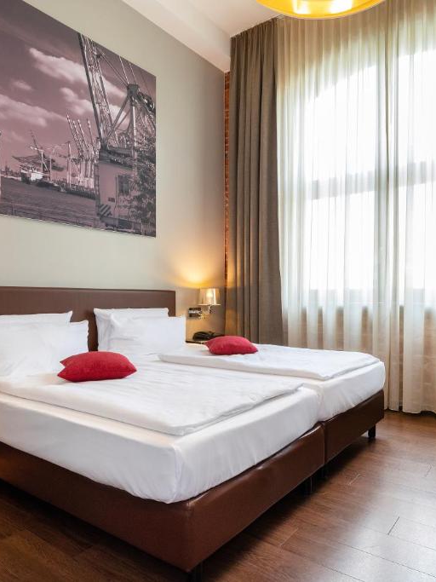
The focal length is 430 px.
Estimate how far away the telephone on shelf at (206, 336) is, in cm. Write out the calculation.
Opposite edges: (192, 335), (224, 335)
Real span ≈ 33.4 cm
Span in pixels = 224 - 192 = 32 px
Depth = focal length · real span / span in pixels = 430 · 33.4 / 32 = 448.8 cm
